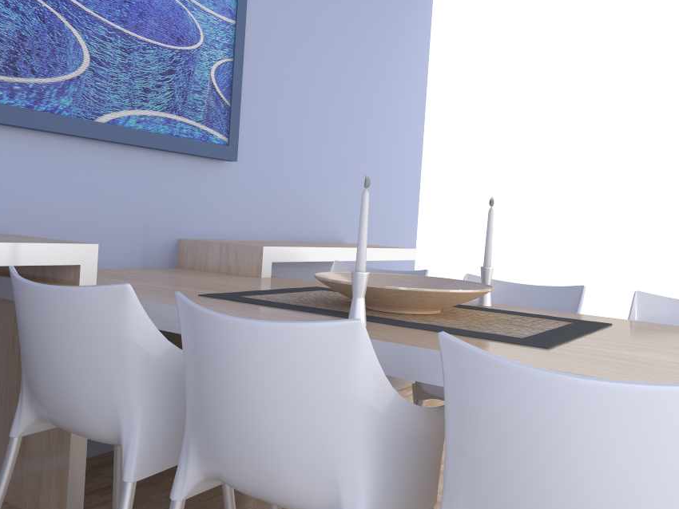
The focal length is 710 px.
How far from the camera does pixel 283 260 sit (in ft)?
9.31

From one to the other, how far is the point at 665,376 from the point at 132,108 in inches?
81.7

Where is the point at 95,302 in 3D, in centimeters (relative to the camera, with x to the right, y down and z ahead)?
(-52, 10, 150)

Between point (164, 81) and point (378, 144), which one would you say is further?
point (378, 144)

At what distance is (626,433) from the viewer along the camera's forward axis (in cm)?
90

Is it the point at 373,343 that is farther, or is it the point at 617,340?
the point at 617,340

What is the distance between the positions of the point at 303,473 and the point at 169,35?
205 centimetres

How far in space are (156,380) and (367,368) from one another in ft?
1.92

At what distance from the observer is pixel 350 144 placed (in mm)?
4021

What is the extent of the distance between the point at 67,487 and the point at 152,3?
1747mm

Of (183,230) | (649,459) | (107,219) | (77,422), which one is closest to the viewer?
(649,459)

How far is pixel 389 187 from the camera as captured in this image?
4.43 metres

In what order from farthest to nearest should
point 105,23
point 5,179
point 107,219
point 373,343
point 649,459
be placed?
point 107,219, point 105,23, point 5,179, point 373,343, point 649,459

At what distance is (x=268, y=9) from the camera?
3335mm

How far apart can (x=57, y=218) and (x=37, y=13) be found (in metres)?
0.69

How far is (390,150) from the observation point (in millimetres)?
4406

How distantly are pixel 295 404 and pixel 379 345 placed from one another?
270 millimetres

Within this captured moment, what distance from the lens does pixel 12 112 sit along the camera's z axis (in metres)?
2.23

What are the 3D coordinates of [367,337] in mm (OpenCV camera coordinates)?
(46, 137, 1179)

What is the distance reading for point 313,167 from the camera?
3742 millimetres

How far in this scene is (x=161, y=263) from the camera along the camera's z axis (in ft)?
9.54

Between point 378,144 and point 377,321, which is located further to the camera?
point 378,144

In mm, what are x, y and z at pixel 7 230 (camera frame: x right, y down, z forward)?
(-1100, -78, 2330)
